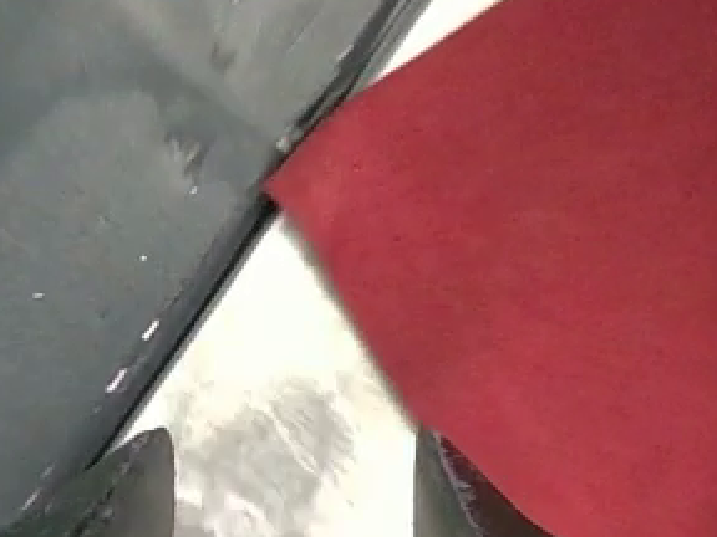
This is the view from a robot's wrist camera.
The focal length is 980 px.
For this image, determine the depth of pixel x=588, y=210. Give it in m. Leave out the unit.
0.176
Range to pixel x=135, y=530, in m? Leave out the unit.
0.119
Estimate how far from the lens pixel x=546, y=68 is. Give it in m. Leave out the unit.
0.171
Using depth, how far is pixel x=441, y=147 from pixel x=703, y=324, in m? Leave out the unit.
0.059
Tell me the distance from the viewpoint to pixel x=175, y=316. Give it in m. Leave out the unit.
0.170
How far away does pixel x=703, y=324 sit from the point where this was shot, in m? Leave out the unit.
0.181
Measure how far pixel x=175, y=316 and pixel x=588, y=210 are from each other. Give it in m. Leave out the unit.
0.075
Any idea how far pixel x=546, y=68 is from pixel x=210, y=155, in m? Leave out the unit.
0.059
